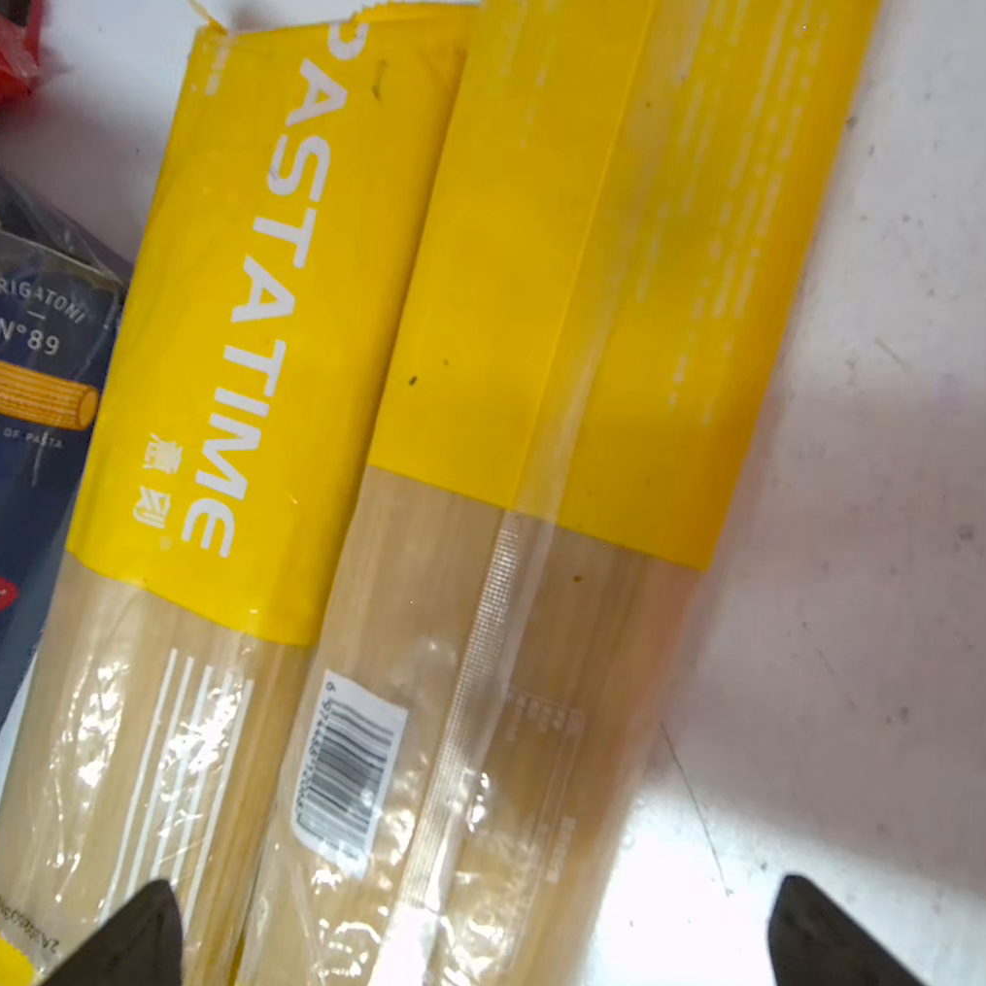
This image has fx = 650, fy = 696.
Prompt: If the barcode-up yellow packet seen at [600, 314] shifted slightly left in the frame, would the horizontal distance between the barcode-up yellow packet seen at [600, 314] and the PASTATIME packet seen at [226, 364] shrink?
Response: Yes

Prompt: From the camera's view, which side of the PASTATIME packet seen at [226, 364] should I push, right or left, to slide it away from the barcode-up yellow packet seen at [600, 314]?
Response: Right

